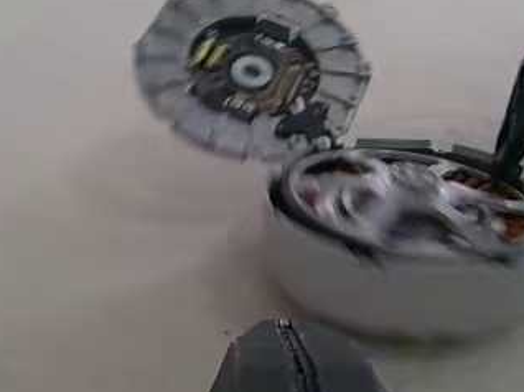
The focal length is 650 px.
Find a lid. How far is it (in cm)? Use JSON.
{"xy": [254, 73], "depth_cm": 21.8}
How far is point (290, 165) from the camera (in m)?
0.217
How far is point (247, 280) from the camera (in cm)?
21.4
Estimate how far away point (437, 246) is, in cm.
18.2
